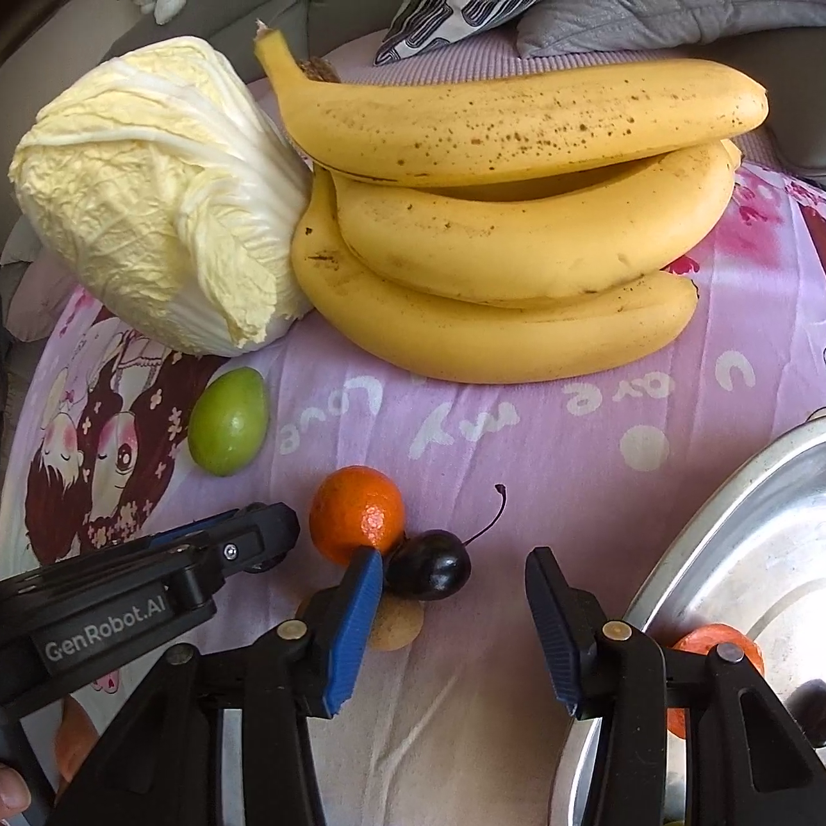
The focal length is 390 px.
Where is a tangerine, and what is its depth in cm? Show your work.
Pixel: (354, 507)
Opposite edges: (308, 526), (402, 500)
Size in the image = √((402 - 308)² + (526 - 500)²) = 98 px
Real size ≈ 3.4 cm
Distance = focal length · real size / size in the image = 390 · 3.4 / 98 = 13.5 cm
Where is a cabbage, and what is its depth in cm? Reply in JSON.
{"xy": [170, 227], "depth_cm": 8.2}
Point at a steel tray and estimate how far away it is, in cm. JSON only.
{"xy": [775, 542], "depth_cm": 10.8}
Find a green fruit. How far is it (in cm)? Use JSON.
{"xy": [230, 412], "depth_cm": 15.1}
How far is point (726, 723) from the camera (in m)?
0.04
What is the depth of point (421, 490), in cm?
14.6
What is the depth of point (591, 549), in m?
0.13
